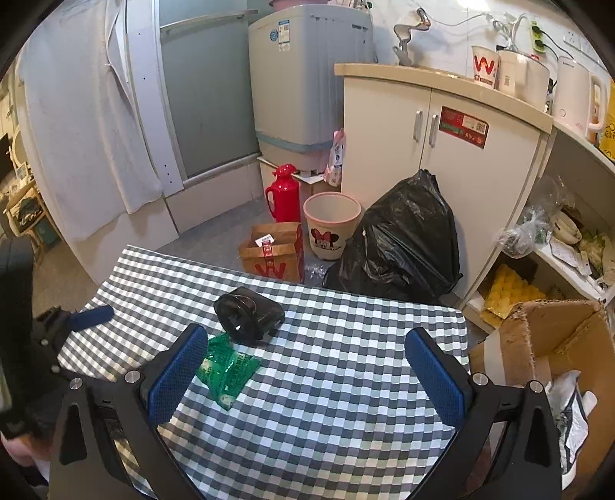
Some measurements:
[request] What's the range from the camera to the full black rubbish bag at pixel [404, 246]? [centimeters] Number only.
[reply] 68
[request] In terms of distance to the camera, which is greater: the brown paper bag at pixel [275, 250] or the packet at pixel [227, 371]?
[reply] brown paper bag
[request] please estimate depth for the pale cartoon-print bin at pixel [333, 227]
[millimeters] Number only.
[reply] 897
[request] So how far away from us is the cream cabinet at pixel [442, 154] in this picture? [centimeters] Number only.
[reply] 58
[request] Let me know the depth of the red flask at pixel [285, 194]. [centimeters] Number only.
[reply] 98
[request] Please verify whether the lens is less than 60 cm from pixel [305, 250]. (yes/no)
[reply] no
